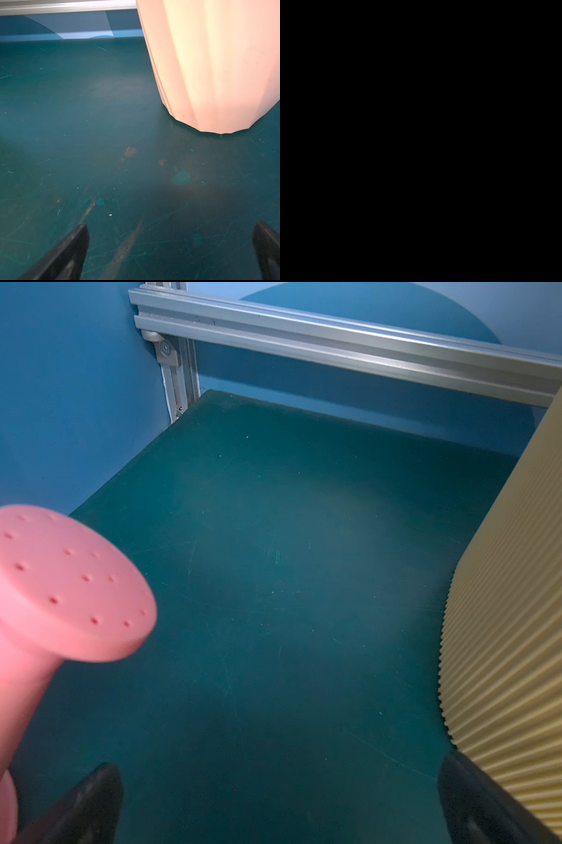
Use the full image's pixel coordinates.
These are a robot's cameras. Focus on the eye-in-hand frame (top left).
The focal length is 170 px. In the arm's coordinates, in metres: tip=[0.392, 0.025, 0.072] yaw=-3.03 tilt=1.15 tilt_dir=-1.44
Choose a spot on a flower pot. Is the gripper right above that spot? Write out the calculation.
Flower pot: at (222, 65)
Going straight down, the gripper lands at: (165, 249)
Gap right in the image ≈ 0.045 m
Gap up in the image ≈ 0.096 m
Image right, in the arm's axes = (cos(yaw), sin(yaw)) = (cos(-3.03), sin(-3.03)) = (-0.994, -0.111)
Image up, in the arm's axes = (-sin(yaw), cos(yaw)) = (0.111, -0.994)
Move = gap right · image right + gap up · image up = 0.045 · (-0.994, -0.111) + 0.096 · (0.111, -0.994) = (-0.034, -0.100) m
Goal = tip + move = (0.392, 0.025) + (-0.034, -0.100) = (0.358, -0.075) m
Distance to move = √((-0.034)² + (-0.100)²) = 0.106 m
Lined up (within 0.02 m)? 0.106 ≥ 0.02, so no
